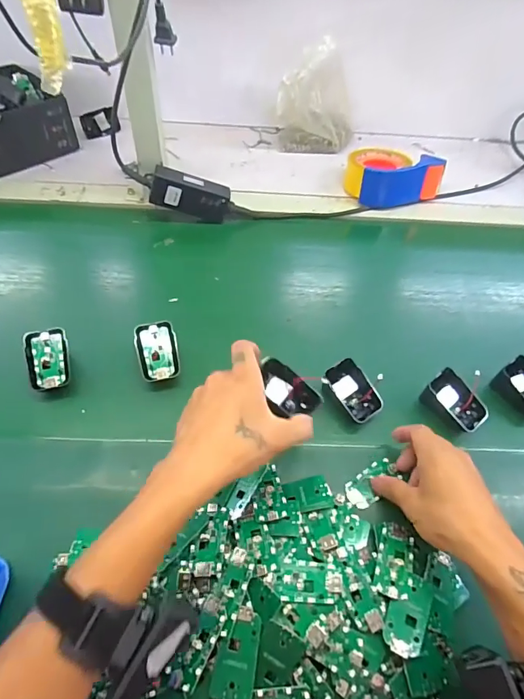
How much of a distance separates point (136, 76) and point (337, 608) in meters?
0.636

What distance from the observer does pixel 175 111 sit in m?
0.849

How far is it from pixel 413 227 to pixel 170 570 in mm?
661

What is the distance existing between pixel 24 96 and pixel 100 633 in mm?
845

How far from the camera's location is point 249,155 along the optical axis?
2.608 feet

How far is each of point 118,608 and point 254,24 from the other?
3.060ft

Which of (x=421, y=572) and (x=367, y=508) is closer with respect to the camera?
(x=421, y=572)

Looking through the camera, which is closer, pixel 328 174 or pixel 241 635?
pixel 241 635

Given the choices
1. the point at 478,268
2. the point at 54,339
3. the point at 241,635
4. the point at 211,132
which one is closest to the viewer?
the point at 241,635

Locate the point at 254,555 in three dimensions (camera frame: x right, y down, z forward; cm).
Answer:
(-0.6, 17.8, 37.0)

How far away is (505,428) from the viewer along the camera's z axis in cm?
51.8

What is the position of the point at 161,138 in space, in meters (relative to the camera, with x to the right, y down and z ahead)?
(-0.147, -0.309, 0.625)

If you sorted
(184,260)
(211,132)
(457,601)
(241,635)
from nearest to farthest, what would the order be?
(241,635)
(457,601)
(184,260)
(211,132)

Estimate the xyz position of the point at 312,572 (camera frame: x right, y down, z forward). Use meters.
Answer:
(0.042, 0.186, 0.358)

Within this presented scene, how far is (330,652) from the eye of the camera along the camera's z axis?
0.335 metres

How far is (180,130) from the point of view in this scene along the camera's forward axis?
853mm

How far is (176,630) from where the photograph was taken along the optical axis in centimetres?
28.4

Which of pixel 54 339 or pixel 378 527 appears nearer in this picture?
pixel 378 527

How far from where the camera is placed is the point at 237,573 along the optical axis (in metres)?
0.359

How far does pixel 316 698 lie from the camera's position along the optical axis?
32.7 cm

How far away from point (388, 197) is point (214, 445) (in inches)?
22.47

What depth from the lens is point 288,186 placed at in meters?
0.759

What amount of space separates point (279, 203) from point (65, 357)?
42.2cm
